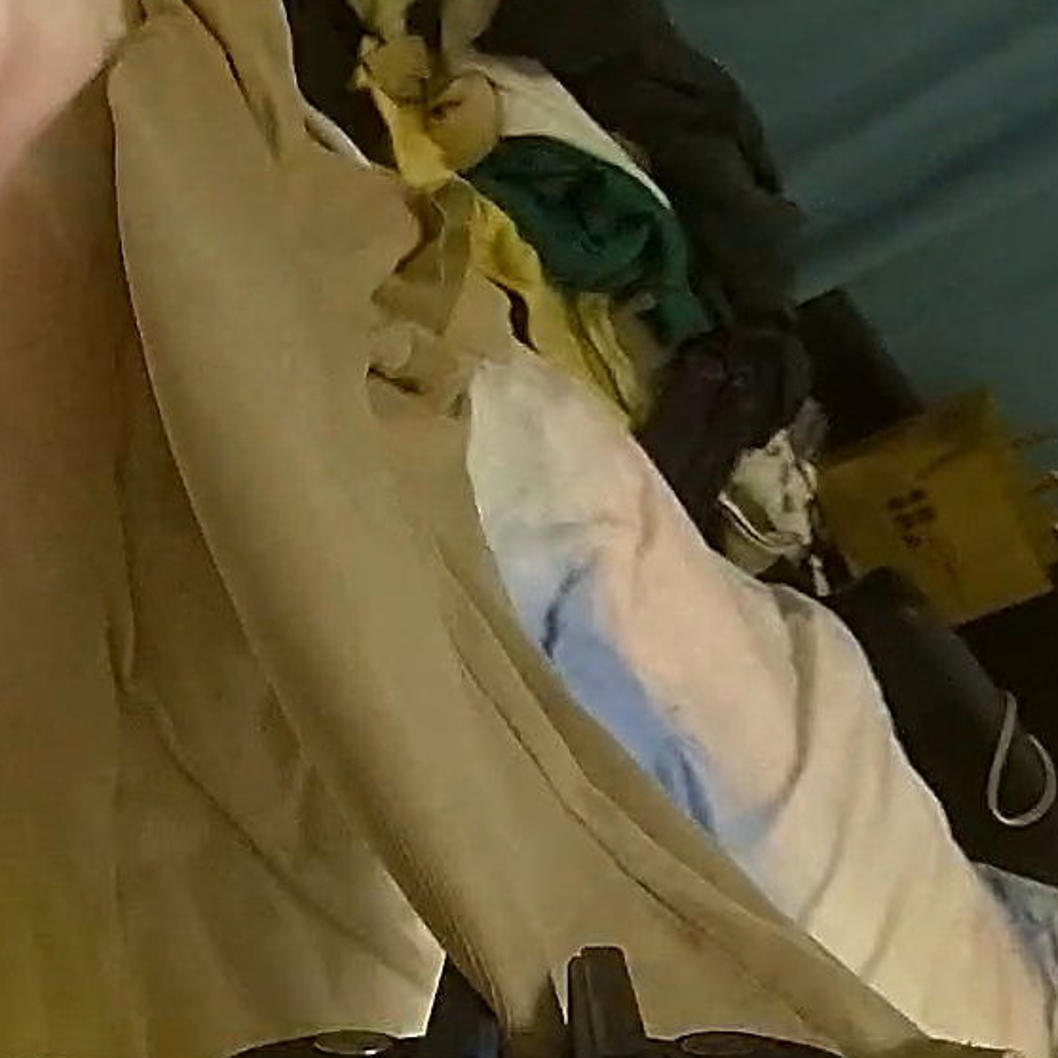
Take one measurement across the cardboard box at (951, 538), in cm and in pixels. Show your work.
Physical size ≈ 28.5 cm
Opposite edges: (897, 426), (986, 611)
Apparent size = √((986 − 897)² + (611 − 426)²) = 205 px
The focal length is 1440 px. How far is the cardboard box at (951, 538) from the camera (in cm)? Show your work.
Distance from the camera = focal length × physical size ÷ apparent size = 1440 × 28.5 ÷ 205 = 200.2 cm
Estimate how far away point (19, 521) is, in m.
0.409
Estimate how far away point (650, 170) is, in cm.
134.2
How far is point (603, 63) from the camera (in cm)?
126.3
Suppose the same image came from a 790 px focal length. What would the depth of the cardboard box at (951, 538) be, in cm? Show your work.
Distance from the camera = focal length × physical size ÷ apparent size = 790 × 28.5 ÷ 205 = 109.8 cm
